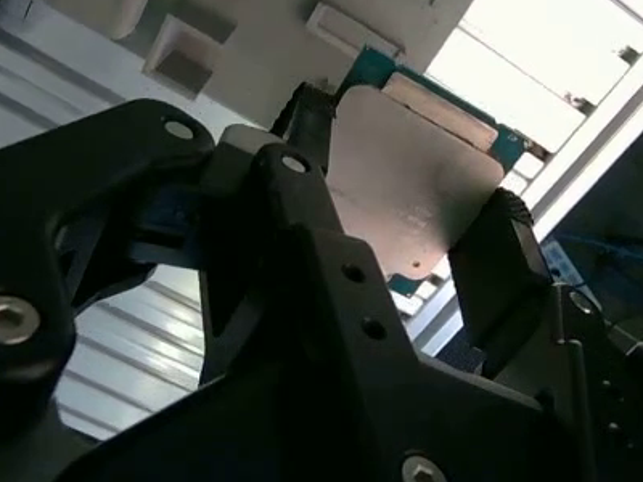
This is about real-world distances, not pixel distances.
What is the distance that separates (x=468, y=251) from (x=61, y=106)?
338mm

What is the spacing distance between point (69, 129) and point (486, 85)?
32.7 cm

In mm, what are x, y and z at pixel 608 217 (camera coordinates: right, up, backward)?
(611, 49, -1314)

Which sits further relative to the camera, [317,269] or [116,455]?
[317,269]

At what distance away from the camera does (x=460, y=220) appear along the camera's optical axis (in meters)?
0.15

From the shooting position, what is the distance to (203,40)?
1.101ft

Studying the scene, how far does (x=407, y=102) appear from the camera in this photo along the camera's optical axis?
14.0cm

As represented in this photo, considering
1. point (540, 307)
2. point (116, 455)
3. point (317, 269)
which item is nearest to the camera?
point (116, 455)

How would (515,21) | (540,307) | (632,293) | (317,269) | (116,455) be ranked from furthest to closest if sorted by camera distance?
(632,293) > (515,21) > (540,307) > (317,269) > (116,455)

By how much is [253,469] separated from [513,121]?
362 mm

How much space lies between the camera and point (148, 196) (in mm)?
102

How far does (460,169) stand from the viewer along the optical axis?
0.15 m

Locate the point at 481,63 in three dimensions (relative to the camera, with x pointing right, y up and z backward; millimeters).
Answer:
(97, 107, -374)

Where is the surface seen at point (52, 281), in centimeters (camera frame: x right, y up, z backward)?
(-2.9, -0.4, -7.2)

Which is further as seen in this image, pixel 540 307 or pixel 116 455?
pixel 540 307

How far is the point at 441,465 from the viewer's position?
0.217 ft

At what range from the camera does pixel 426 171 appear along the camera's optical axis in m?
0.15

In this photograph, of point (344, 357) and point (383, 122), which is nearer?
point (344, 357)

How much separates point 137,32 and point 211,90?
5.4 centimetres

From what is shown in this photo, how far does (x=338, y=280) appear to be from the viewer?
0.08 m

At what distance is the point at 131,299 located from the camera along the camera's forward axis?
0.49m

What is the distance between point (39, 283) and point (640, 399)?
0.09m

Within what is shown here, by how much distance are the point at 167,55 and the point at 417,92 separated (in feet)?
0.85
